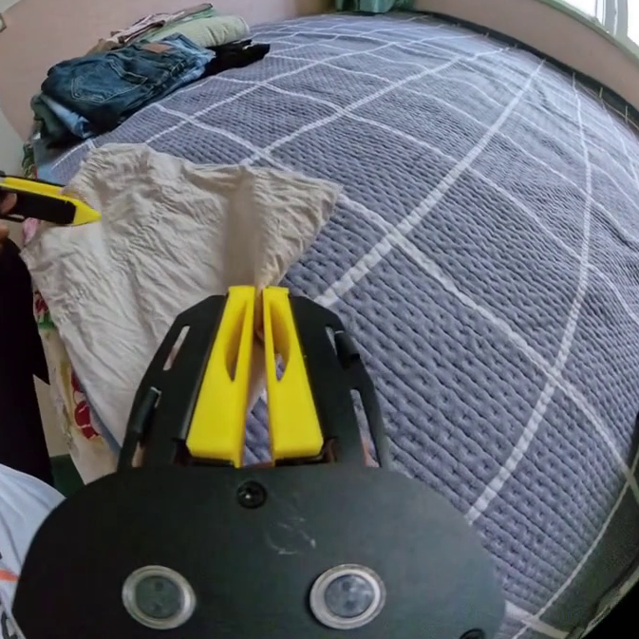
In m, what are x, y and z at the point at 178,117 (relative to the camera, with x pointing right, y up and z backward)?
(-0.226, 0.339, -0.321)

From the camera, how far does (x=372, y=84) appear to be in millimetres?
356

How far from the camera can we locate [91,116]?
289mm

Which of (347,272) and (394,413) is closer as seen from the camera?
(394,413)

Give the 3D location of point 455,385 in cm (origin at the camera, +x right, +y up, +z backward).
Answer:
(9.7, -4.7, -17.8)

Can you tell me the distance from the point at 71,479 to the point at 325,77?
2.848ft

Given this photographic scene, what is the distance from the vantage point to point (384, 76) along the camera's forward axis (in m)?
0.37

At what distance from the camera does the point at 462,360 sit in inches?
7.28

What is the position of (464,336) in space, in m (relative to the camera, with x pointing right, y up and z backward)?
(0.112, -0.015, -0.192)

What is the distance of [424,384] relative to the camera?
0.586ft

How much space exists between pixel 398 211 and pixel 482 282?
0.10 metres

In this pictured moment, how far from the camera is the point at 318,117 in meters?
0.30

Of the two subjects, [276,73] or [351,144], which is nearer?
[351,144]

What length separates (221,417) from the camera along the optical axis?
0.07 meters

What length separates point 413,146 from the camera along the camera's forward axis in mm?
279

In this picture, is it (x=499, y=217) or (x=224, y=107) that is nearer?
(x=499, y=217)

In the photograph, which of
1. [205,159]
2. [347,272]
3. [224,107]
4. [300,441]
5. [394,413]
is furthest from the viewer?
[224,107]

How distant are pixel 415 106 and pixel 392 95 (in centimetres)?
4.9

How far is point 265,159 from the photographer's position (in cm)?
26.5

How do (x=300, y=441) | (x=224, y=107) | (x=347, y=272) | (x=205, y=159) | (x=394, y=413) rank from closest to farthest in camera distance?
(x=300, y=441) → (x=394, y=413) → (x=347, y=272) → (x=205, y=159) → (x=224, y=107)

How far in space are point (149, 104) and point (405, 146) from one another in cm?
52.4

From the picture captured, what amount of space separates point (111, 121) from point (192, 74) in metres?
0.23

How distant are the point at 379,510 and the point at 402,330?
6.09 inches
